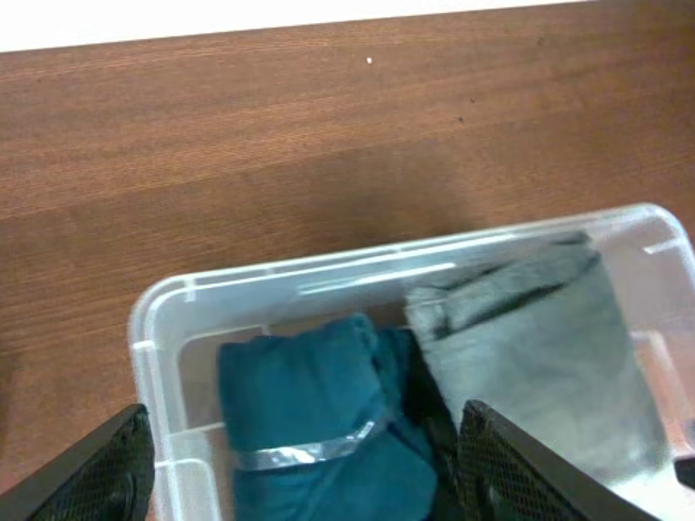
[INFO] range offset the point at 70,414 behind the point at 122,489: 24cm
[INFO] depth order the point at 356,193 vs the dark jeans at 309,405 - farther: the point at 356,193
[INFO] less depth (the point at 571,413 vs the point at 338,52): the point at 571,413
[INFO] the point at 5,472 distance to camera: 30cm
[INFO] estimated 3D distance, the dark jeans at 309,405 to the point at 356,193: 22cm
